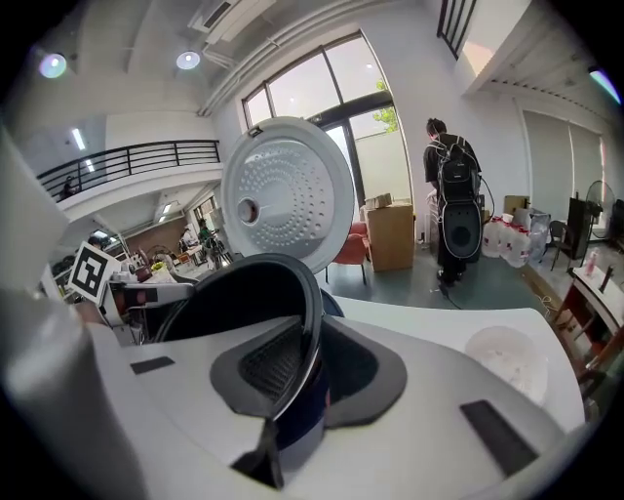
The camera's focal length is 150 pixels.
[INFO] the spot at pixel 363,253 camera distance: 1.602 m
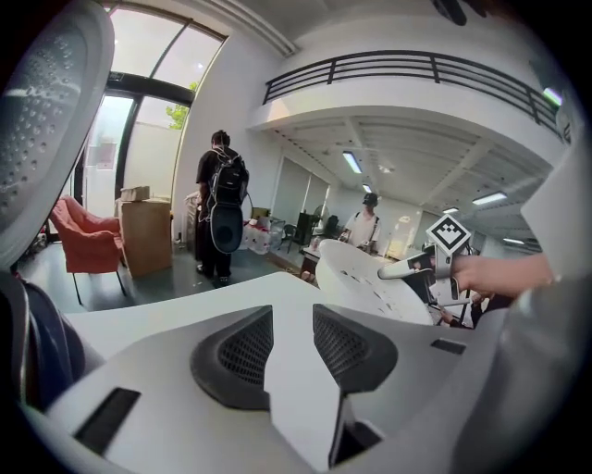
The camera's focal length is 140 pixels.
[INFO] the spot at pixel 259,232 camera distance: 2.665 m
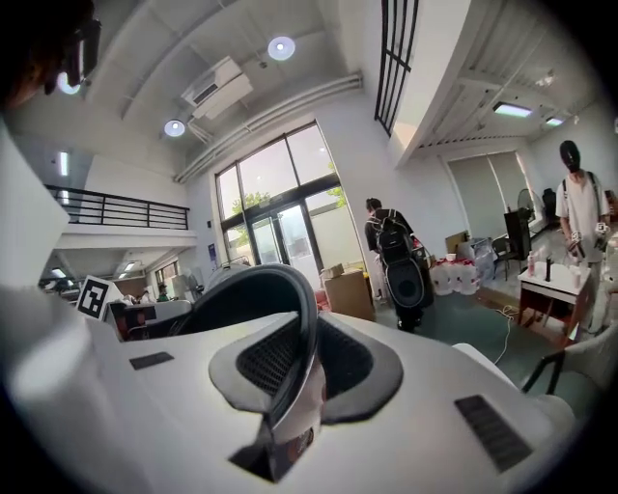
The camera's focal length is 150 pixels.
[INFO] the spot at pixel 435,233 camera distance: 2.369 m
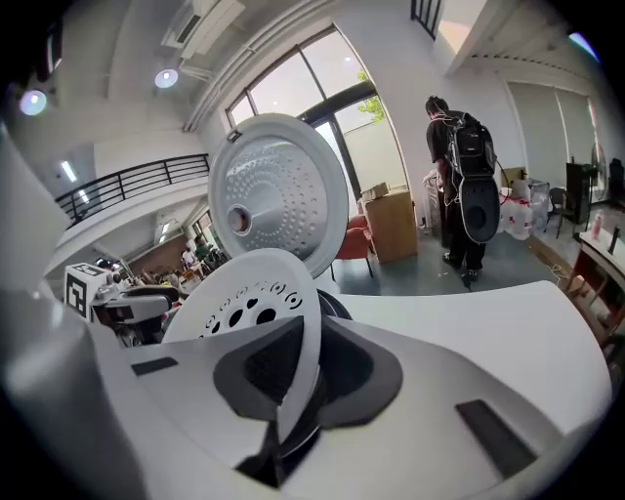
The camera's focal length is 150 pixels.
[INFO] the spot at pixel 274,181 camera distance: 0.192 m
